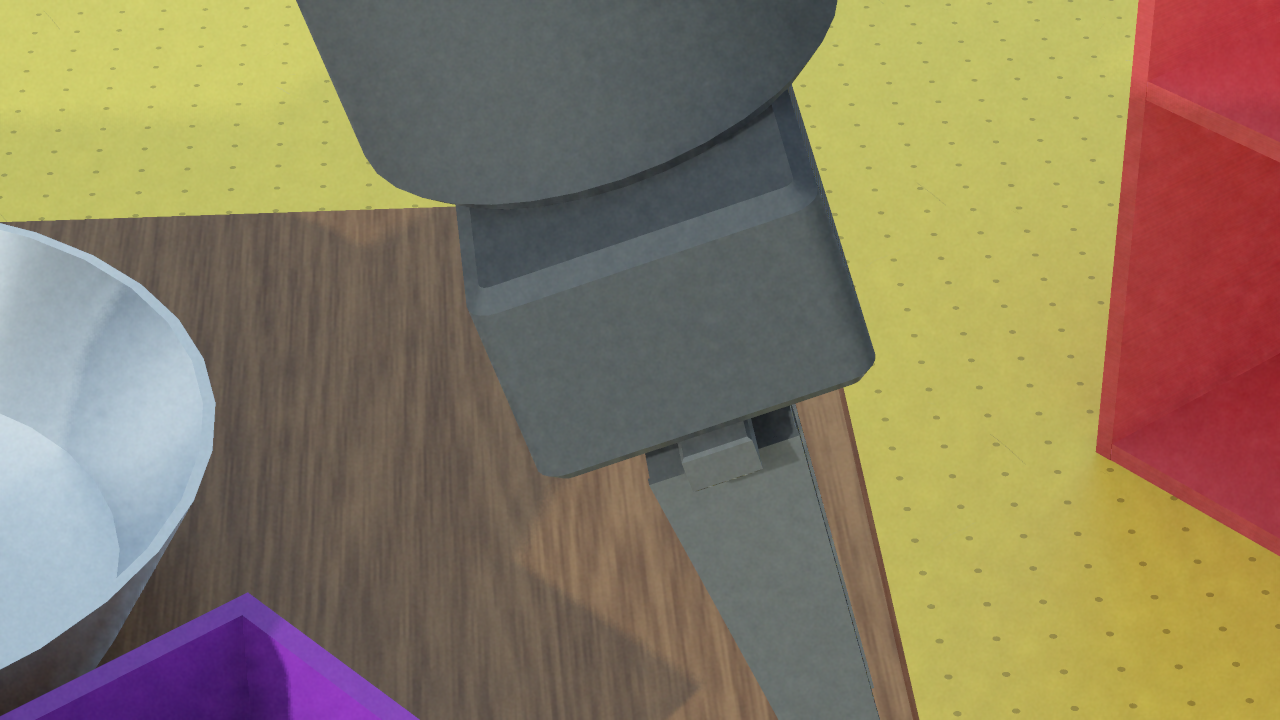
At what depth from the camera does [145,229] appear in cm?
92.1

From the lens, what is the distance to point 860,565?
2.554 ft

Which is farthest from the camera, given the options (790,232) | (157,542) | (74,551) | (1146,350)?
(1146,350)

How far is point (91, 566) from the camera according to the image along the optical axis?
2.531ft

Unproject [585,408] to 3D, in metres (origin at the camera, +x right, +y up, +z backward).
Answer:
(-0.007, -0.006, -0.411)

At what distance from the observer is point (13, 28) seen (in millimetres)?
2475

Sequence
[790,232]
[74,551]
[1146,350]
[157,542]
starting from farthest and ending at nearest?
[1146,350] > [74,551] > [157,542] > [790,232]

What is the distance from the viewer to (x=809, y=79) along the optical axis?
2.40m

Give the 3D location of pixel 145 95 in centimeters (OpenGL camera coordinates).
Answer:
(-38.0, 20.3, -237.7)

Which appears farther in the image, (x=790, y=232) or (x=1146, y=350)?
(x=1146, y=350)

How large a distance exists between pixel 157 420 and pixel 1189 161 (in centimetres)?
119.3

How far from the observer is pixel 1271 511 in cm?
188.9

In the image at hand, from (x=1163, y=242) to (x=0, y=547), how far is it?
122.2cm

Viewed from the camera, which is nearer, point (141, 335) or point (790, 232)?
point (790, 232)

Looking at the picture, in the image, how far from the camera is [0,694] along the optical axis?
0.68 m

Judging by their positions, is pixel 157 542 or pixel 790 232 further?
pixel 157 542

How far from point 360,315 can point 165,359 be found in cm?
10.2

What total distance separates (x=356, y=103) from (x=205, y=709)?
308 mm

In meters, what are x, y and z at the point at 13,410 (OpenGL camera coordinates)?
(-0.168, -0.014, -0.828)

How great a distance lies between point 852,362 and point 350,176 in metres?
1.88

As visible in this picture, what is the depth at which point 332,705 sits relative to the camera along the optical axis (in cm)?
67.7

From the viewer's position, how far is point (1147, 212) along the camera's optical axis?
73.61 inches

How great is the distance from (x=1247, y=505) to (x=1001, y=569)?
163 millimetres
